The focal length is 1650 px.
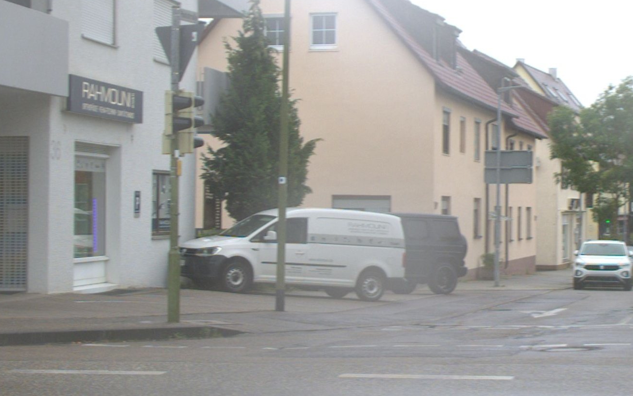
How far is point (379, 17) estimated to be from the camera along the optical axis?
52352mm

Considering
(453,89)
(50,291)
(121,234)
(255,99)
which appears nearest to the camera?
(50,291)

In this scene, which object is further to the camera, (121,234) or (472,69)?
(472,69)

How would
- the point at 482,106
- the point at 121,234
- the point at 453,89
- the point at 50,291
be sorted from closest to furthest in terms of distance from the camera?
1. the point at 50,291
2. the point at 121,234
3. the point at 453,89
4. the point at 482,106

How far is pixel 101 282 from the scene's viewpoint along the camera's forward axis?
29.3m

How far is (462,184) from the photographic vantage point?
54230 mm

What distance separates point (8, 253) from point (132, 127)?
423cm

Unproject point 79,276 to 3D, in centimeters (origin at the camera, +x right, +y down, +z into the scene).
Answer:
(-393, 129, 2745)

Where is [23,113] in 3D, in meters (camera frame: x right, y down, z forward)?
(-4.75, -1.36, 26.85)

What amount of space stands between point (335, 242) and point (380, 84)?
1967cm

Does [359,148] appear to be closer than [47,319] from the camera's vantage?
No

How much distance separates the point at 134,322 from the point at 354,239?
12838 mm

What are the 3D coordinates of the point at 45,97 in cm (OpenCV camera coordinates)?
(-438, -161, 2677)

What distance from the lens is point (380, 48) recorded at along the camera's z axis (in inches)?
2060

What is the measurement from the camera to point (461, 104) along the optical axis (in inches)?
2118

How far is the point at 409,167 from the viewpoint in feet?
171

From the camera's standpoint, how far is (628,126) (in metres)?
63.2

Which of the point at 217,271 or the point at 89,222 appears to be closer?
the point at 89,222

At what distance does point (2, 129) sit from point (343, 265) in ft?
29.2

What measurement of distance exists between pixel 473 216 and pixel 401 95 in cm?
629

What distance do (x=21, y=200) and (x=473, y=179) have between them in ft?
102

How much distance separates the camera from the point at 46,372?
14277mm

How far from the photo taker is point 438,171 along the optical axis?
51829 mm
